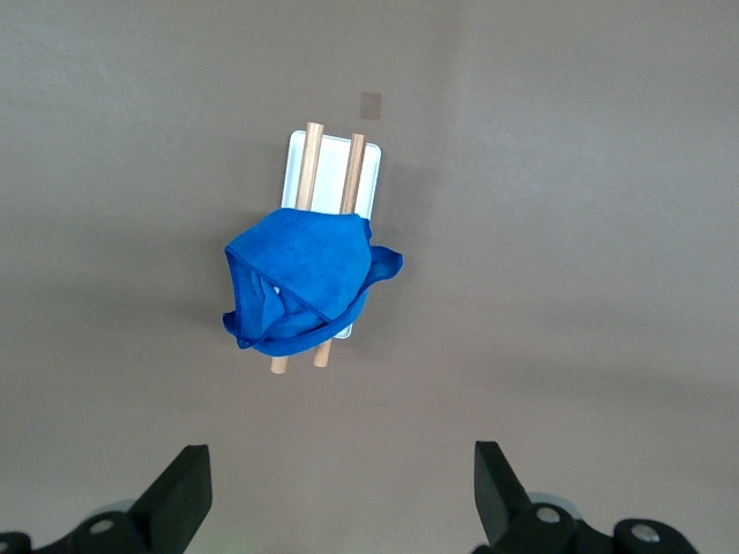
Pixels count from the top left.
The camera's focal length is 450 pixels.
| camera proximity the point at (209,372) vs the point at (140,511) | The point at (140,511) |
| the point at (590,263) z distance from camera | 22.9 inches |
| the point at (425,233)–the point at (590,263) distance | 8.8 inches |
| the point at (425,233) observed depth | 22.0 inches |
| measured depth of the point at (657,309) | 23.7 inches |
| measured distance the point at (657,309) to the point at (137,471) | 29.0 inches |
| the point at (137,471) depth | 23.7 inches |
